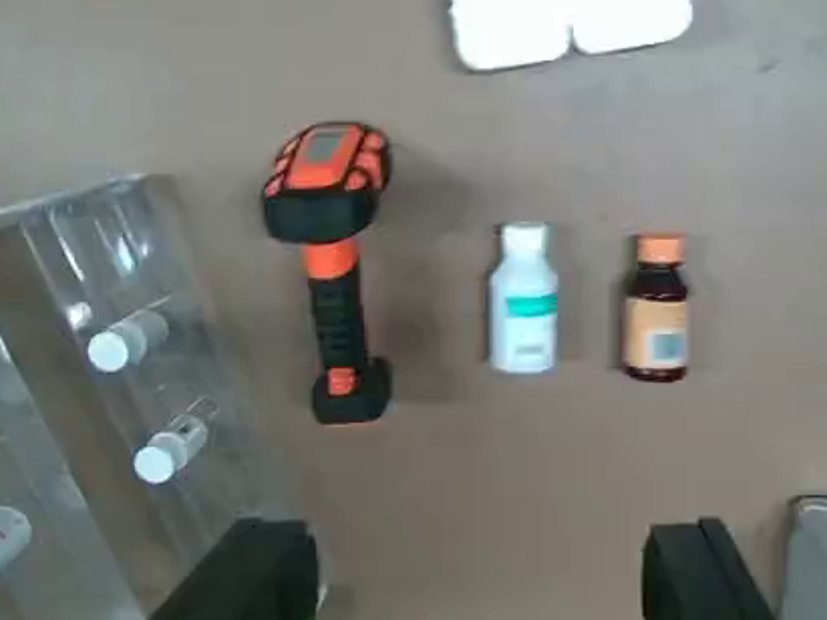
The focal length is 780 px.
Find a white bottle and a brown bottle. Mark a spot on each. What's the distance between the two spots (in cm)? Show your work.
White bottle: pixel (522, 284), depth ~ 52.3 cm
Brown bottle: pixel (656, 294), depth ~ 52.7 cm
Offset in the image plane ~ 9.1 cm
Depth offset = 52.7 - 52.3 = 0.4 cm
Distance = sqrt(offset in the image plane**2 + depth offset**2) = sqrt(9.1**2 + 0.4**2) = 9.1 cm
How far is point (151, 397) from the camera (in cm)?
58.5
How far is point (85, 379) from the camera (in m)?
0.581
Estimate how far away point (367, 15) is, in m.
0.519
